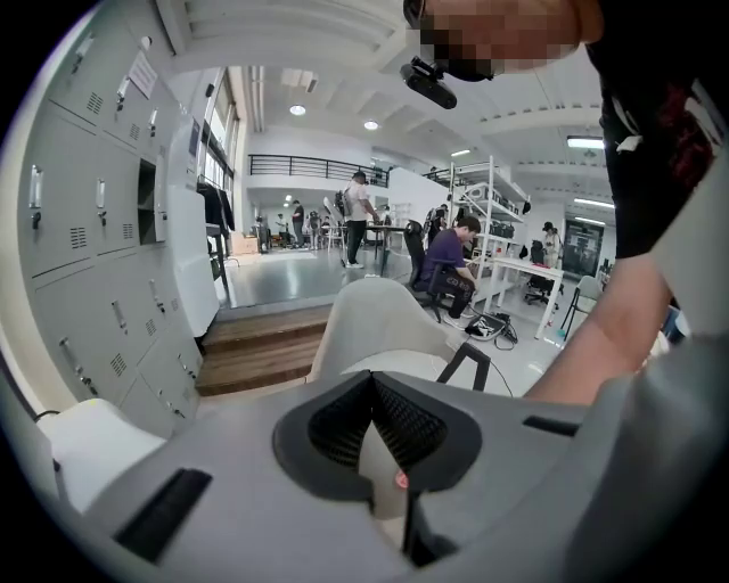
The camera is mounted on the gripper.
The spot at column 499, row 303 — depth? ~223.9 cm
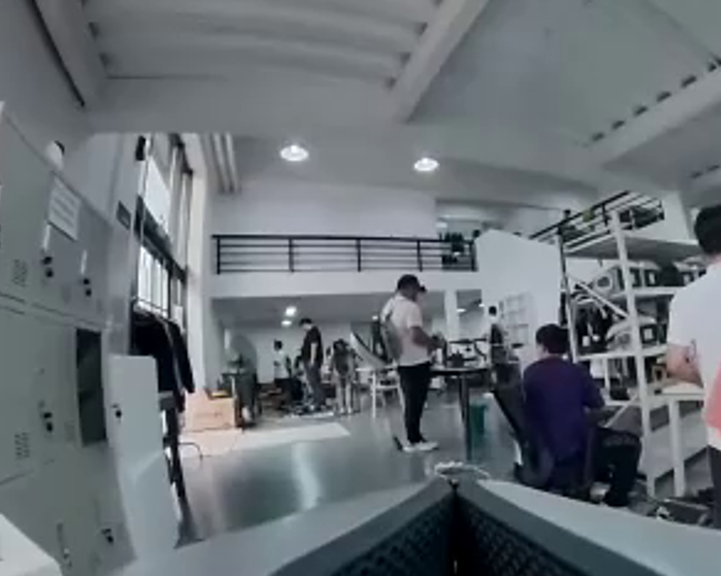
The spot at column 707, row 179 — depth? ~313.3 cm
